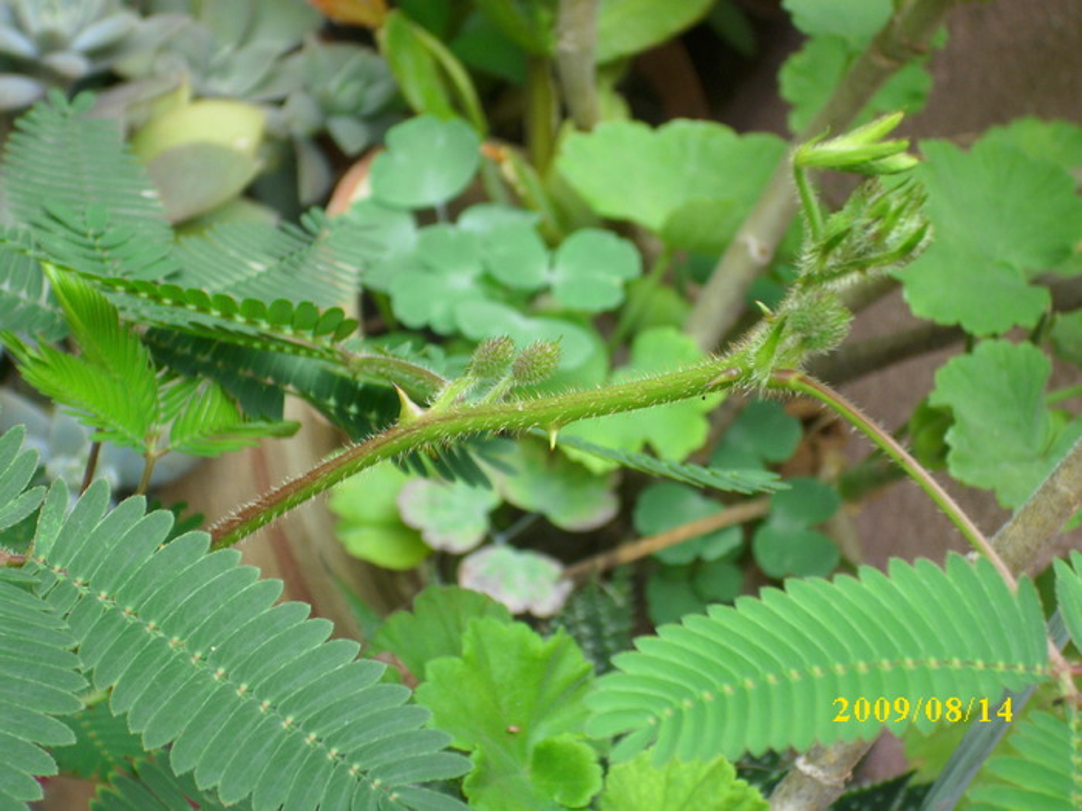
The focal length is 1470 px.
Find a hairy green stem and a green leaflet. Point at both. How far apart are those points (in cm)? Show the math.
Hairy green stem: at (475, 424), depth: about 15.9 cm
Green leaflet: at (820, 660), depth: about 14.9 cm
Difference across the image: about 4.3 cm
Depth difference = 15.9 - 14.9 = 1.0 cm
Total distance = sqrt(difference across the image^2 + depth difference^2) = sqrt(4.3^2 + 1.0^2) = 4.4 cm
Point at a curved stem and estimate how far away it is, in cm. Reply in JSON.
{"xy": [897, 454], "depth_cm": 16.3}
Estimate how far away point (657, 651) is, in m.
0.149
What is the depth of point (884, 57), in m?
0.244
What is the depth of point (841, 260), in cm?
15.8
